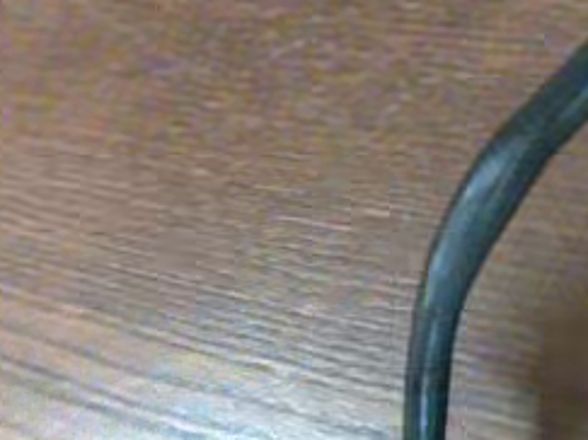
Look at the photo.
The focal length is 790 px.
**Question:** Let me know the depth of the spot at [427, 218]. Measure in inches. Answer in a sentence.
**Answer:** The z-distance from the camera to the spot at [427, 218] is 5.0 inches.

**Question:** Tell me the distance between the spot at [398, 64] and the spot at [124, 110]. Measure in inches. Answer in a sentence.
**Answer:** The distance separating the spot at [398, 64] and the spot at [124, 110] is roughly 2.5 inches.

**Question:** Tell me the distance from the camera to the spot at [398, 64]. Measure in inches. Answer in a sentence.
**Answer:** The spot at [398, 64] appears at a camera distance of 5.2 inches.

